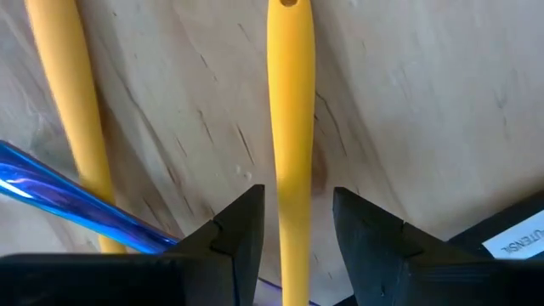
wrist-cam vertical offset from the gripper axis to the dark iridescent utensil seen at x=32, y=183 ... up 0.007m
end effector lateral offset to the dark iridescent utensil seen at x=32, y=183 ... left 0.107m
